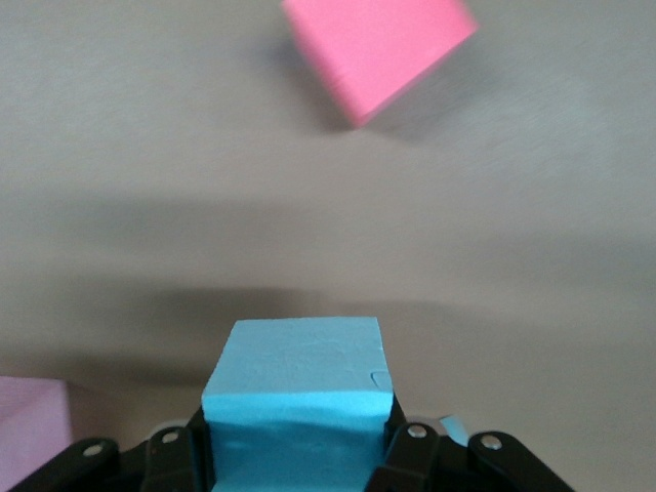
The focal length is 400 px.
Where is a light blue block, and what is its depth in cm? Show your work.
Position in the image: (297, 395)
Opposite edges: (202, 404), (391, 404)
Span in the image = 391 - 202 = 189 px
Physical span ≈ 5.9 cm
Distance from the camera = focal length · physical span / span in the image = 400 · 5.9 / 189 = 12.5 cm
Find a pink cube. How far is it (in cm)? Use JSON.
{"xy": [367, 48], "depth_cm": 17.1}
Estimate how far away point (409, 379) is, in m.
0.27
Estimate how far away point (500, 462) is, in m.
0.10
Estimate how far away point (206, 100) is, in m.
0.24
